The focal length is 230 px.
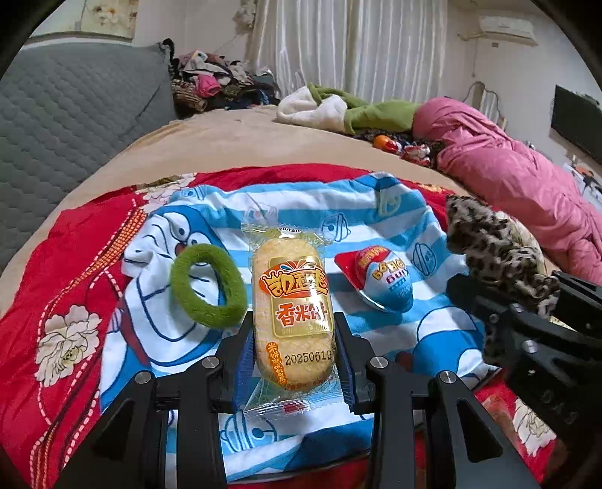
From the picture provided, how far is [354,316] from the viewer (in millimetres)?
191

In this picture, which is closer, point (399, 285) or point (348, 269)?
point (399, 285)

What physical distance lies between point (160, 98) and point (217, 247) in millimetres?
1348

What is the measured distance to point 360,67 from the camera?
69.86 inches

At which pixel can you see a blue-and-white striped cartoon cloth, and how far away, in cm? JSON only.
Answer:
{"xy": [286, 211], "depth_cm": 24.6}

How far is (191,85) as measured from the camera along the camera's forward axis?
3.653ft

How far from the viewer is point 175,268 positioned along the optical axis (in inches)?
6.79

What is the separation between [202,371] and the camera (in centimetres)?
7.2

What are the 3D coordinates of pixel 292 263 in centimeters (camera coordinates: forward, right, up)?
(11.8, -0.3, -0.3)

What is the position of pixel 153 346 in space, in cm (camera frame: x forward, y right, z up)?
(13.8, -10.6, -6.5)

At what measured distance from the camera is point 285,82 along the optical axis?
1.827m

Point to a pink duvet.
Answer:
[527,188]

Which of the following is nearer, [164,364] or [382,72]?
[164,364]

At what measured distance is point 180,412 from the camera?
0.052 m

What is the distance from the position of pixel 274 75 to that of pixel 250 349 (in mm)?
2494

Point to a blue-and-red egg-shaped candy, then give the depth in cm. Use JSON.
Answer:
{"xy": [384, 280], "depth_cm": 17.1}

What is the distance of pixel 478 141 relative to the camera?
18.27 inches

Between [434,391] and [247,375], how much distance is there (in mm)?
73

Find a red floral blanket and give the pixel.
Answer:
(64, 286)

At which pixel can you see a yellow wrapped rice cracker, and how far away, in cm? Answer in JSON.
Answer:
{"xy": [292, 312], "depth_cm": 10.3}

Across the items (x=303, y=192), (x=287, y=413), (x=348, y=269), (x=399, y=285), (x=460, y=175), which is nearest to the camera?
(x=287, y=413)

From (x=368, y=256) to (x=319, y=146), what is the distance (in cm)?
50.4

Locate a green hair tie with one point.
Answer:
(207, 286)
